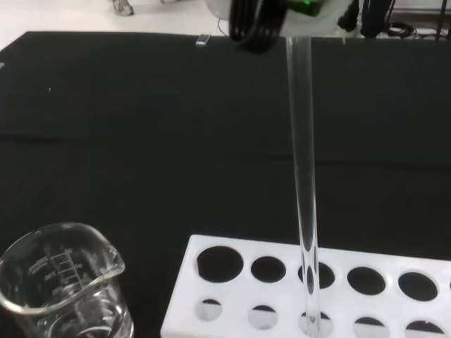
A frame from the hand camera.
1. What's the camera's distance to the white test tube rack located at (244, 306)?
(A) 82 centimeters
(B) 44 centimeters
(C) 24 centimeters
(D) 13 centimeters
C
